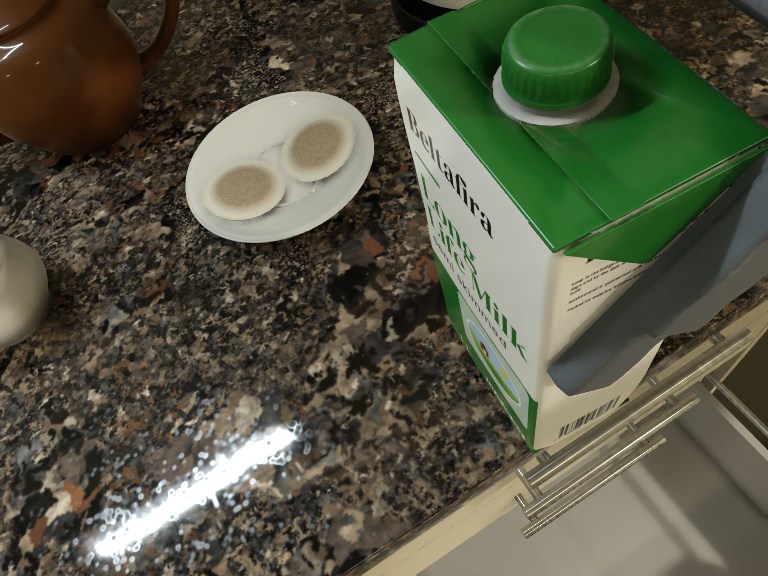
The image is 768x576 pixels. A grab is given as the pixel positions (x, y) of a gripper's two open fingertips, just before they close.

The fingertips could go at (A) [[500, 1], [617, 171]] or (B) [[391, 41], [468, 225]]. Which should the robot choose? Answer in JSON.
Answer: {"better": "A", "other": "misses"}

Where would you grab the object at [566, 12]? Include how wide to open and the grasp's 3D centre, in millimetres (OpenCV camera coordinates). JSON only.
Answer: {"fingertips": [[459, 78], [661, 73]], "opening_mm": 50, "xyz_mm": [44, -54, 148]}

